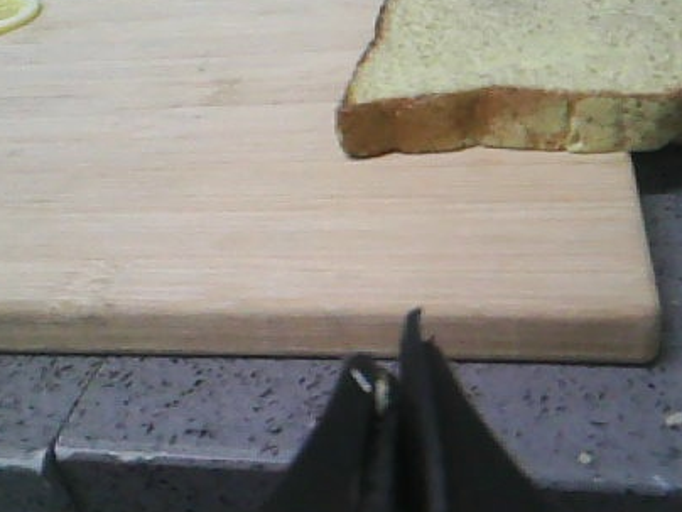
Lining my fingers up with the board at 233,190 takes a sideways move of 46 millimeters left.
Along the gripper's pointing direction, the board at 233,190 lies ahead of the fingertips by 133 millimeters.
